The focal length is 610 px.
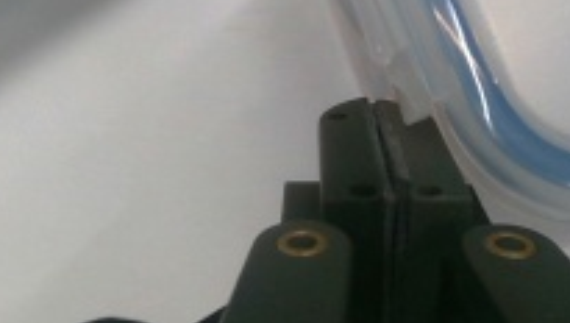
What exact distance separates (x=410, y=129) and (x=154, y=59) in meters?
0.07

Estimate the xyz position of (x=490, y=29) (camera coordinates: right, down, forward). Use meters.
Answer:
(0.054, -0.035, 0.156)

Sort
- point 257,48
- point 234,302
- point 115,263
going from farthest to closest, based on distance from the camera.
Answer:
point 257,48 > point 115,263 > point 234,302

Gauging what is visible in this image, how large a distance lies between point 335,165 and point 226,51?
6.9cm

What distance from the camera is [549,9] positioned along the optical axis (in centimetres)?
15.9

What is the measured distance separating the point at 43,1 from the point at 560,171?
0.14m

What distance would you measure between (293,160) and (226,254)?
0.03 meters

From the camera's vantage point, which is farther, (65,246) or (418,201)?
(65,246)

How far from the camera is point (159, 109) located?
0.490 ft

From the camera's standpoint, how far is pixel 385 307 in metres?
0.09

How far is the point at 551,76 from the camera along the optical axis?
15.0cm

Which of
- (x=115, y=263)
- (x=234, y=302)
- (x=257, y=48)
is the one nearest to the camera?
(x=234, y=302)

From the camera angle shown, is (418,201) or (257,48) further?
(257,48)

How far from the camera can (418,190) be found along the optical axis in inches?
3.49

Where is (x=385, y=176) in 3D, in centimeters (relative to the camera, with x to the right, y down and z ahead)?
(1.6, 0.2, 9.4)

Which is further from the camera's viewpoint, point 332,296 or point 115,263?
point 115,263

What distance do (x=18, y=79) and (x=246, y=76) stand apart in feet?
0.18

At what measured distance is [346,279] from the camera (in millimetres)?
73

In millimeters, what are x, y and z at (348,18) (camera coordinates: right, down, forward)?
(17, -38, 159)

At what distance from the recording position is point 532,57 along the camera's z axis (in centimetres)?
15.3

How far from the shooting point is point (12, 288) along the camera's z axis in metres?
0.13

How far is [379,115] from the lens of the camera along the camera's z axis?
4.95 inches
